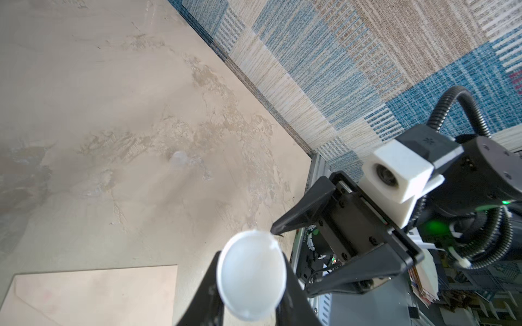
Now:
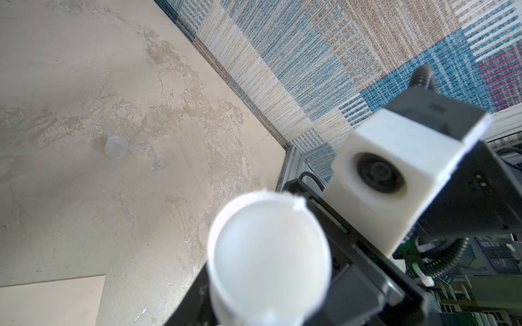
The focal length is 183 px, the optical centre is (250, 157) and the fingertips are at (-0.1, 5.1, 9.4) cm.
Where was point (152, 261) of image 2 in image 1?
[209, 256]
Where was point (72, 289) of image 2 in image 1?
[156, 274]
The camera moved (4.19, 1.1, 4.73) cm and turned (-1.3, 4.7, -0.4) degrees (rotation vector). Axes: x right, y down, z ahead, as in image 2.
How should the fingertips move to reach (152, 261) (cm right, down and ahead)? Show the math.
Match in image 1: (209, 256)
Lens distortion: small
Without the rotation = (209, 256) rotated by (1.3, -4.7, 0.4) degrees = (193, 252)
Shift in x = 193 - 152 = 41 px
Pixels from centre = 193 - 250 = -57 px
Depth = (focal length × move right - pixels from centre × move ahead) / shift = (183 × 4.19 - (-57) × 4.73) / 41 = (766.77 - (-269.61)) / 41 = 1036.38 / 41 = 25.3 cm
Right of the camera ≈ -13.5 cm
Down from the camera ≈ 13.4 cm
Offset = (right, down, depth) - fingertips = (-13.5, 13.4, 25.3) - (-0.1, 5.1, 9.4) = (-13.4, 8.3, 15.9) cm
If I closed now, would that point be between the fingertips? no
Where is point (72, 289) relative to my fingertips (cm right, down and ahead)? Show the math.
Match in image 1: (156, 274)
Lens distortion: small
Without the rotation = (156, 274) rotated by (1.3, -4.7, 0.4) degrees = (137, 273)
Shift in x = 137 - 72 = 65 px
Pixels from centre = 137 - 250 = -113 px
Depth = (focal length × move right - pixels from centre × move ahead) / shift = (183 × 4.19 - (-113) × 4.73) / 65 = (766.77 - (-534.49)) / 65 = 1301.26 / 65 = 20.0 cm
Right of the camera ≈ -19.4 cm
Down from the camera ≈ 13.5 cm
Offset = (right, down, depth) - fingertips = (-19.4, 13.5, 20.0) - (-0.1, 5.1, 9.4) = (-19.3, 8.4, 10.6) cm
If I closed now, would that point be between the fingertips? no
